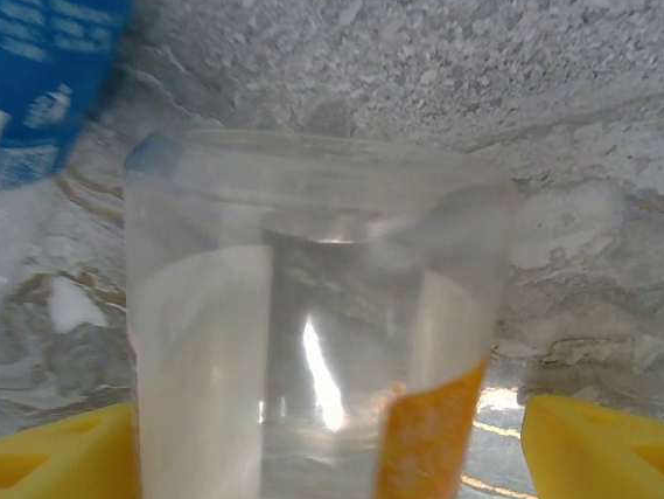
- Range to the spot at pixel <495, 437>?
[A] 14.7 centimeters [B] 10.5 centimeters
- B
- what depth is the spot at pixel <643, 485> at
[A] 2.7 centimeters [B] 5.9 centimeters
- B
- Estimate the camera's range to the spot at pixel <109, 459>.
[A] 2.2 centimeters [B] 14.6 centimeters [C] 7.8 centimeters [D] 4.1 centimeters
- C
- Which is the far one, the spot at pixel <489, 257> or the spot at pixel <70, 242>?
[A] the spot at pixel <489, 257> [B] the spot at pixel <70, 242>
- B
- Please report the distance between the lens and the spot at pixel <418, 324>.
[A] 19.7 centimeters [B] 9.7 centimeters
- B
